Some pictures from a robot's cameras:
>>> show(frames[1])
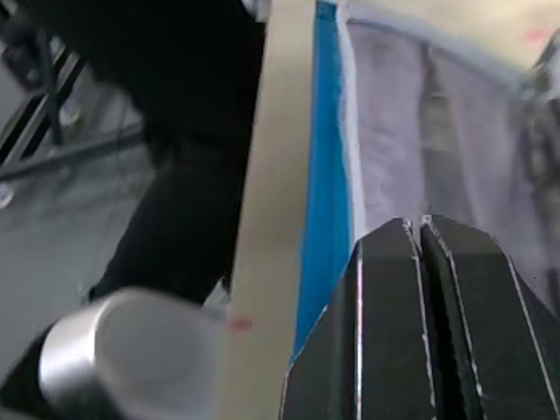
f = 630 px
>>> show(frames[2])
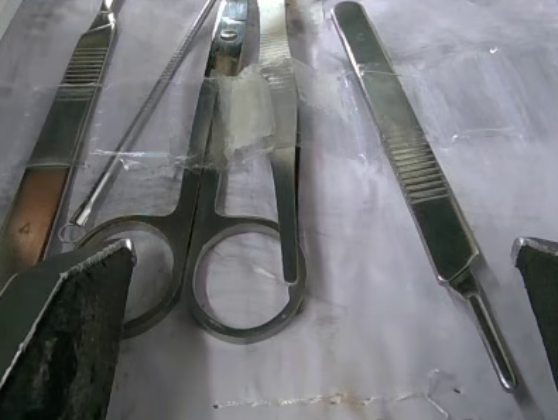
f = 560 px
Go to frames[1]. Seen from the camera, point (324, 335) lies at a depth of 7 cm.
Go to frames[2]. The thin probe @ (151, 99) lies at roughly 14 cm from the camera.
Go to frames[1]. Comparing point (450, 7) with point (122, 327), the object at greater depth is point (122, 327).
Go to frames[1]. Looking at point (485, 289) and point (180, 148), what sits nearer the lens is point (485, 289).
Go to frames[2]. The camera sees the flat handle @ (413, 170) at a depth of 12 cm.
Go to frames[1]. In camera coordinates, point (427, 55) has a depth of 18 cm.
